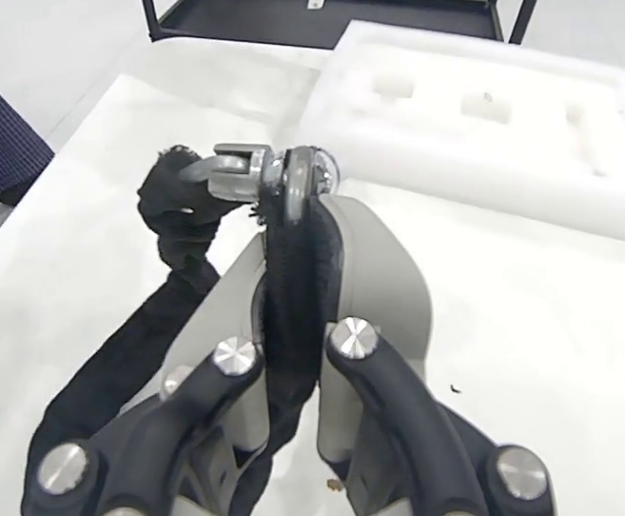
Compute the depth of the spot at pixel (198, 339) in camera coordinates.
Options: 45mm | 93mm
93mm
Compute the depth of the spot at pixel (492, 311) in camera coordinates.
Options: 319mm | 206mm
319mm
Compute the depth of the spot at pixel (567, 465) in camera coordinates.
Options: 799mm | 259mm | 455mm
259mm
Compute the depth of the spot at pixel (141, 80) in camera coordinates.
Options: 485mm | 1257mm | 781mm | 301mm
485mm
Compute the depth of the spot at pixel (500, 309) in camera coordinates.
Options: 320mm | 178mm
320mm
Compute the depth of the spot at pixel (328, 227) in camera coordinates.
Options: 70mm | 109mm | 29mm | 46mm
109mm
